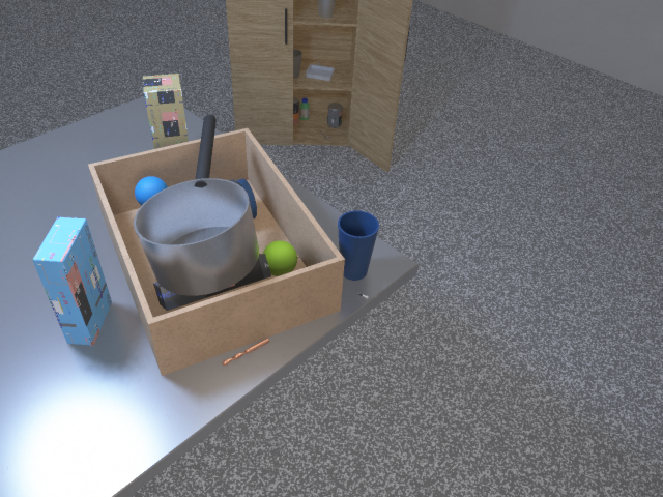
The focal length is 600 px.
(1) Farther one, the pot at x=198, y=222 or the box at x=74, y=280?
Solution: the pot
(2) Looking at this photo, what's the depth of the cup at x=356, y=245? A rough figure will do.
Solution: 98 centimetres
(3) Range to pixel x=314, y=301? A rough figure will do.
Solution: 95 centimetres
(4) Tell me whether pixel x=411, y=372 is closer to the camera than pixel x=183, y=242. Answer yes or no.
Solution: no
